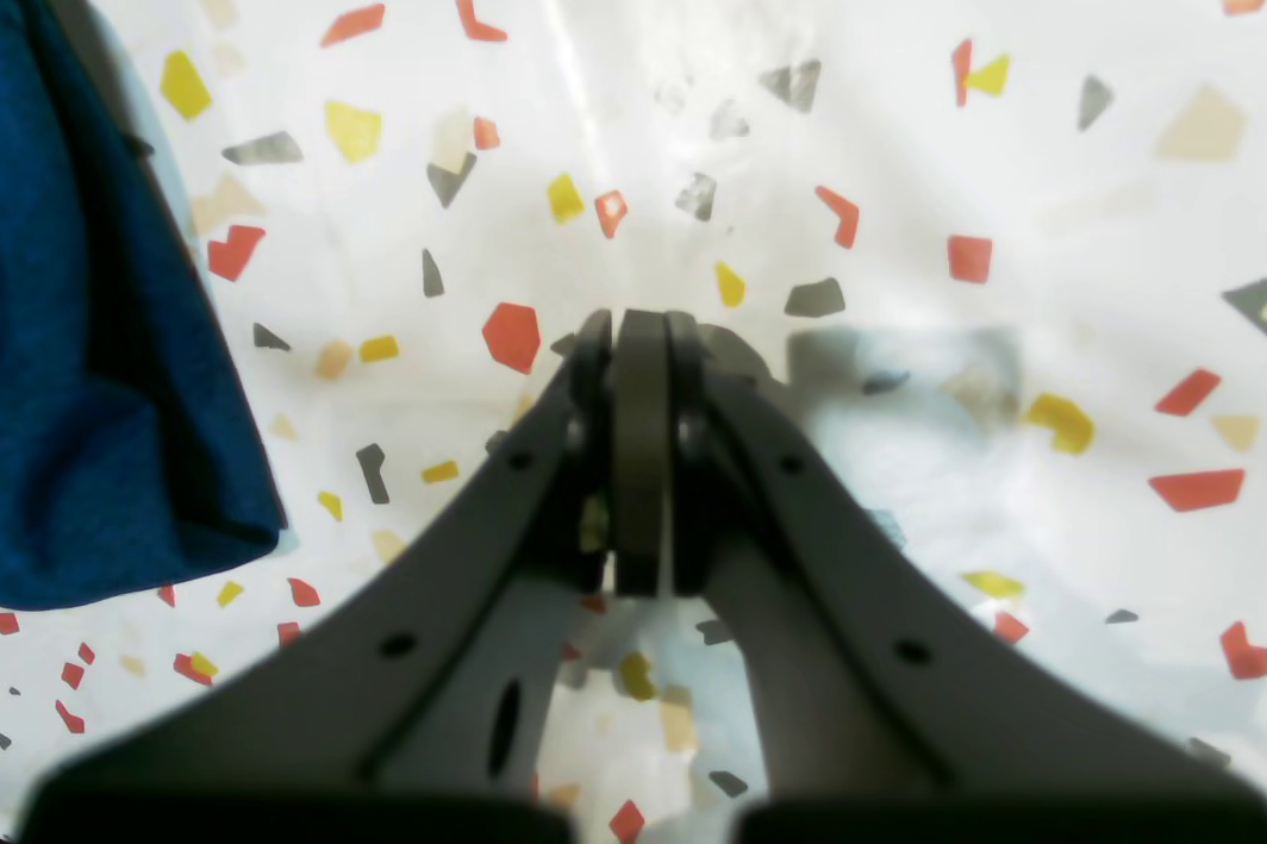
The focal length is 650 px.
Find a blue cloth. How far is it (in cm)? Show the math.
Location: (81, 485)
Edges: (85, 75), (85, 602)
Apparent size = 602 - 75 = 527 px
True size ≈ 12.7 cm
Distance = focal length × true size / apparent size = 650 × 12.7 / 527 = 15.7 cm
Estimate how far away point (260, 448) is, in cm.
15.5
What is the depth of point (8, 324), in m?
0.14
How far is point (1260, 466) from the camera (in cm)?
11.5
